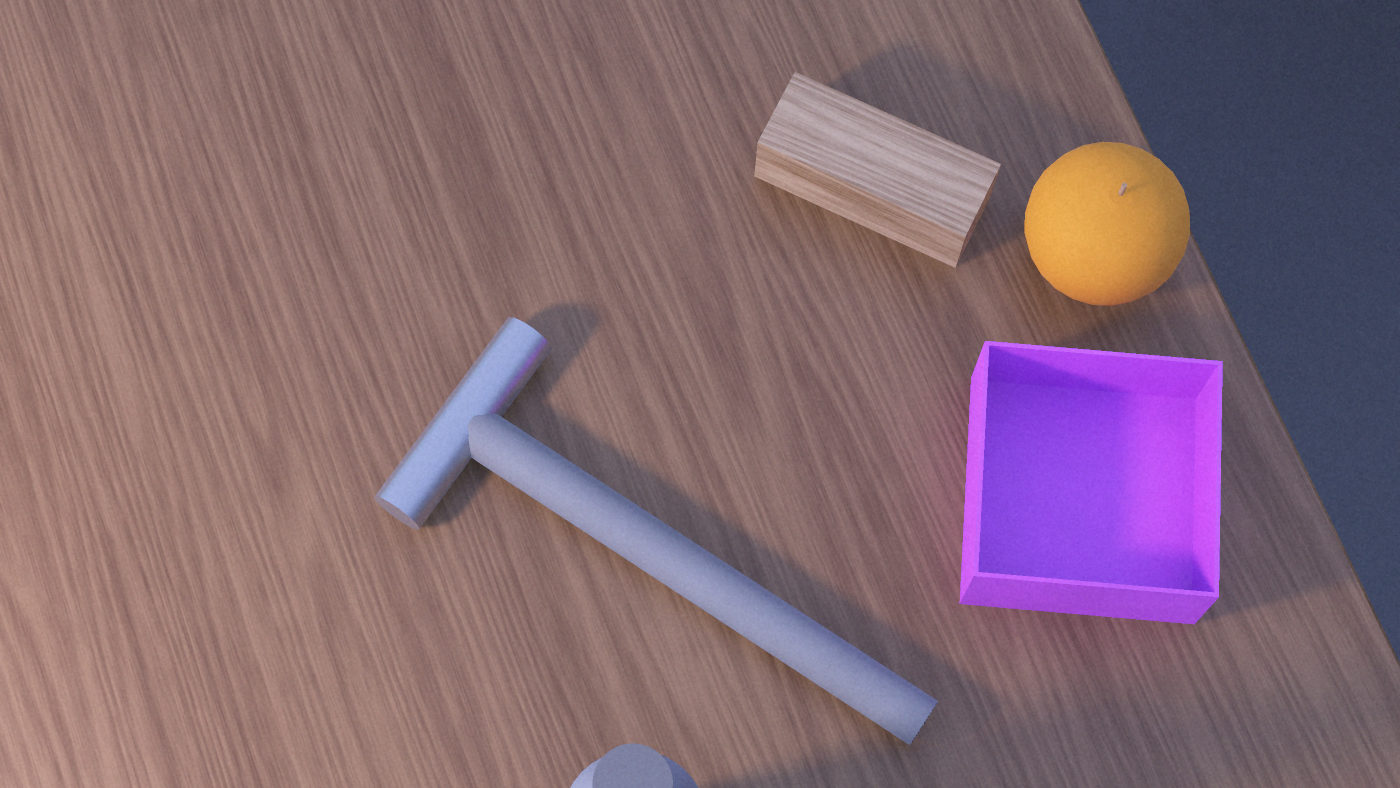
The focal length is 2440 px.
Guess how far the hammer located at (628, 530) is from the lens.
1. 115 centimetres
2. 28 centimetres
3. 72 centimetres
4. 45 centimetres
1
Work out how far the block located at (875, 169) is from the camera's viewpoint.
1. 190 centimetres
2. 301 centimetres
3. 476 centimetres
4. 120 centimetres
4
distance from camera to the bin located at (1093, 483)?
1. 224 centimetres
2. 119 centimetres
2
